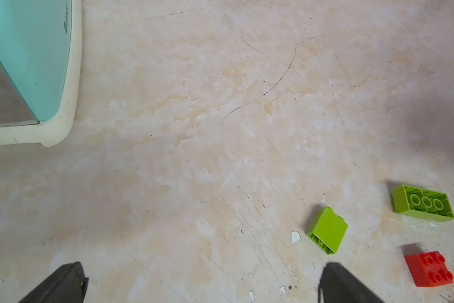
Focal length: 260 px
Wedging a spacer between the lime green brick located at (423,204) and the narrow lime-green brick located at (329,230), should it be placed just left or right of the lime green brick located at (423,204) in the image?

left

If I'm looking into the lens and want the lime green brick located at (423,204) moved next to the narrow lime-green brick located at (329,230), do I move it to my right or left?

right

